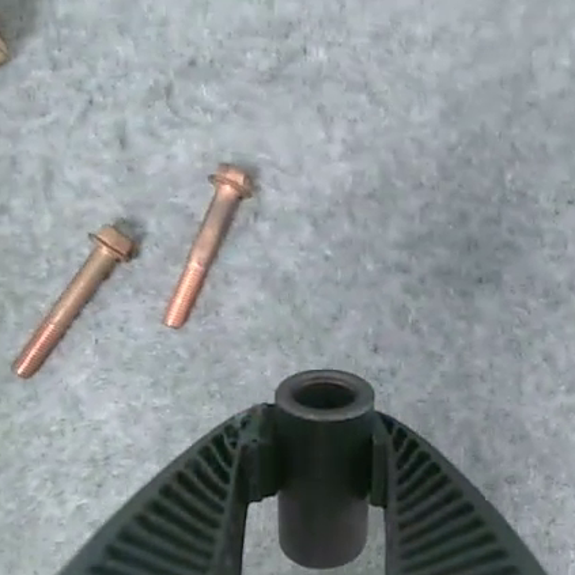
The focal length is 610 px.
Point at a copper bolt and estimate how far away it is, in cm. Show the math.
Pixel: (233, 186)
Edge pixels: (166, 310), (238, 170)
Size in pixels = sqrt((238 - 166)^2 + (310 - 170)^2) = 157 px
Real size: about 6.9 cm
Distance from the camera = focal length * real size / size in pixels = 610 * 6.9 / 157 = 26.8 cm
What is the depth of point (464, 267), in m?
0.281
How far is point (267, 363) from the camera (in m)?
0.273
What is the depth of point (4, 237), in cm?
27.7
